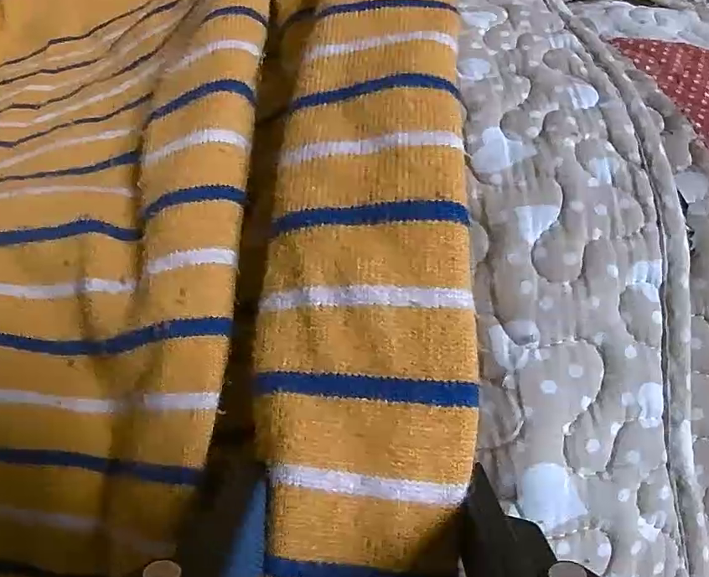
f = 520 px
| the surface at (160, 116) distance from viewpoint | 17.4 centimetres. |
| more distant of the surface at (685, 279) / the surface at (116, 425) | The surface at (116, 425). |
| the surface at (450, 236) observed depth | 12.2 centimetres. |
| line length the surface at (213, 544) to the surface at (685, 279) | 12.8 centimetres. |
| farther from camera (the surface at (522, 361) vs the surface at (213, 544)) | The surface at (522, 361). |
